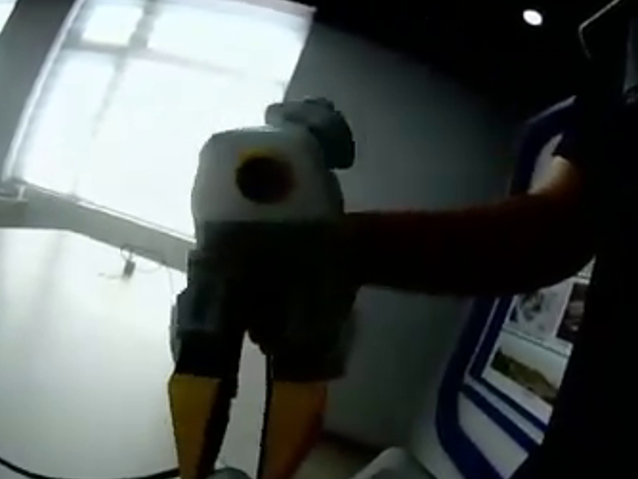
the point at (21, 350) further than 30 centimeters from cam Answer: yes
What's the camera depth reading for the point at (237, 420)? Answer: Its depth is about 59 centimeters.
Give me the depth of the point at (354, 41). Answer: Depth: 250 centimeters.
